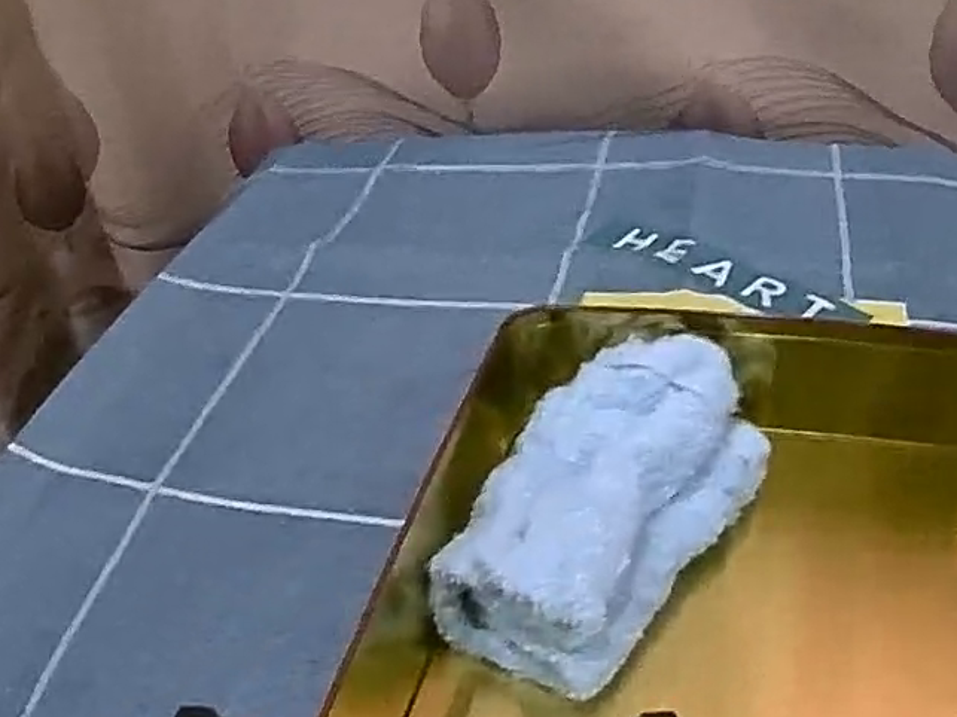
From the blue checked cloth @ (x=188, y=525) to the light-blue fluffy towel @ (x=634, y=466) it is 160mm.
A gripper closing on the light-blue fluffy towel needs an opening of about 59mm.
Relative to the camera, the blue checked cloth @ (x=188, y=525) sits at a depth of 318mm.
